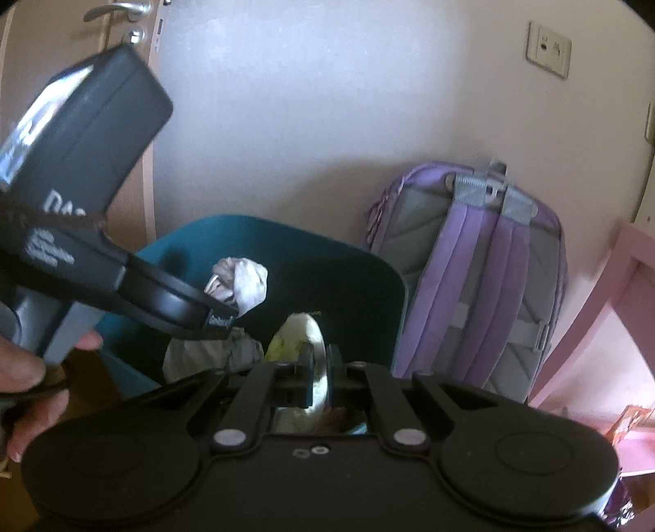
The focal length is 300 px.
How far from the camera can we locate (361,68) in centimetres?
39.5

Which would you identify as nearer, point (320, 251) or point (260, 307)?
point (320, 251)

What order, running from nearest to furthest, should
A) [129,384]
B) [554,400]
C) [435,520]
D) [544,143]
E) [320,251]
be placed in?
[435,520] → [129,384] → [320,251] → [544,143] → [554,400]

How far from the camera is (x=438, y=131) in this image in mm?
410

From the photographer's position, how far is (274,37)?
400 millimetres

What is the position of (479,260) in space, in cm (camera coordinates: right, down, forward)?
(21.2, -2.4, 36.6)

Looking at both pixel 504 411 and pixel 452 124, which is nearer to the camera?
pixel 504 411

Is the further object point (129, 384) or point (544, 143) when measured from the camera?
point (544, 143)

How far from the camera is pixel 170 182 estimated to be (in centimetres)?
59.5

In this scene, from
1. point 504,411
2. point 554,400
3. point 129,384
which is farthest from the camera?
point 554,400

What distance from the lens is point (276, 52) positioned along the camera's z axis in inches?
16.30

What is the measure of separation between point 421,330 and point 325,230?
0.868 ft

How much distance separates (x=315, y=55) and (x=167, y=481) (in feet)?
1.769

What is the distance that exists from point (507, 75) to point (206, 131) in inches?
21.40

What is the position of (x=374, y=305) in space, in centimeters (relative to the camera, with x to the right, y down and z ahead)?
(5.3, 2.5, 28.8)

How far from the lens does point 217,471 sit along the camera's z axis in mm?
44

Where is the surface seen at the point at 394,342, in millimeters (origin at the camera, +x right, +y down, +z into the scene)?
(48, 41, 190)

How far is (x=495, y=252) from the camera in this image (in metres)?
0.357

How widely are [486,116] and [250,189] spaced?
0.435 metres

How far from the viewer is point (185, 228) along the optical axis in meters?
0.267

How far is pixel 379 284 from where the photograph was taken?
0.280 meters

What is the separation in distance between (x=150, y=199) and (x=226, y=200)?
0.160 m

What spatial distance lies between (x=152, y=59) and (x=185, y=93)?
0.377 ft
